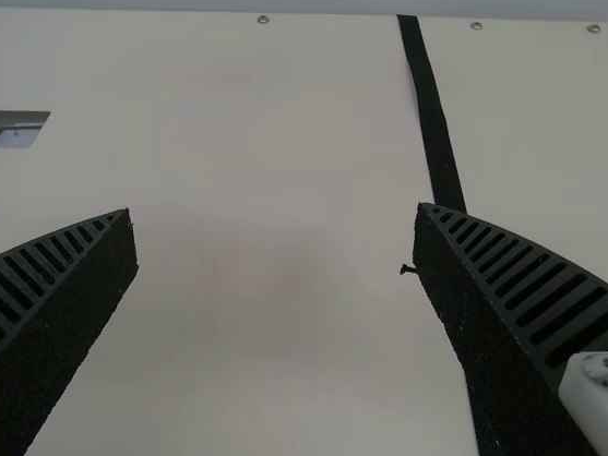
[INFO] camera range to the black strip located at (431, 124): 40 centimeters
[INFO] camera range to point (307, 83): 44 centimeters
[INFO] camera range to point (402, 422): 25 centimeters
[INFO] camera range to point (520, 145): 39 centimeters
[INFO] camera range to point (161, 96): 43 centimeters
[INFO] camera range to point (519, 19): 56 centimeters
